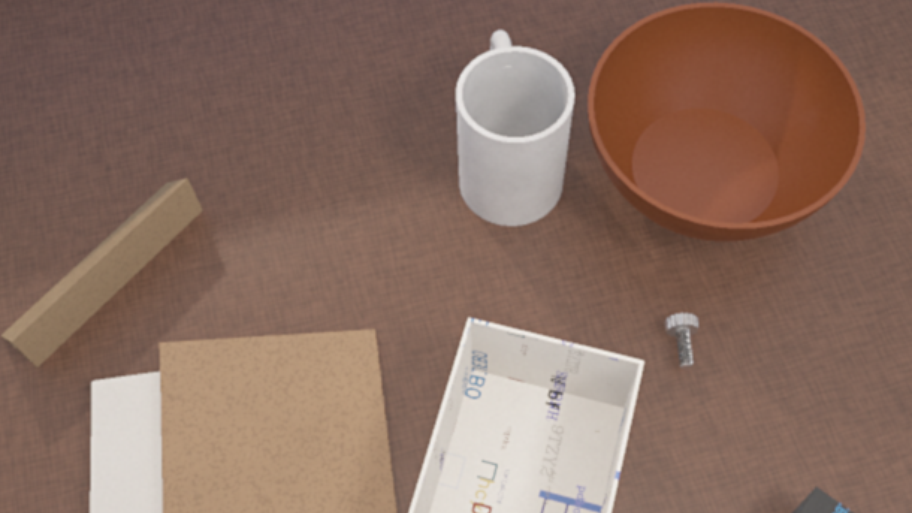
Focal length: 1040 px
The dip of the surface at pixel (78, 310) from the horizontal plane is 90 degrees.
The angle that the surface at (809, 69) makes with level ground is 72 degrees.
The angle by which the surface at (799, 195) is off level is 56 degrees.
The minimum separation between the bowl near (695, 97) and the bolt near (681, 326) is 0.044 m.
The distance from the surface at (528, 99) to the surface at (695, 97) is 0.122 m.
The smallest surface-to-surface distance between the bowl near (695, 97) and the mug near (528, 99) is 0.011 m.
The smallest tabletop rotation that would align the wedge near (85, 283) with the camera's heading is 41 degrees.
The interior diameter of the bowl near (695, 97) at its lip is 0.156 m.
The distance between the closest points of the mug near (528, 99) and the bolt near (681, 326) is 0.104 m.
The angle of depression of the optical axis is 62 degrees.
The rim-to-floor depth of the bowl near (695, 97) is 0.063 m.
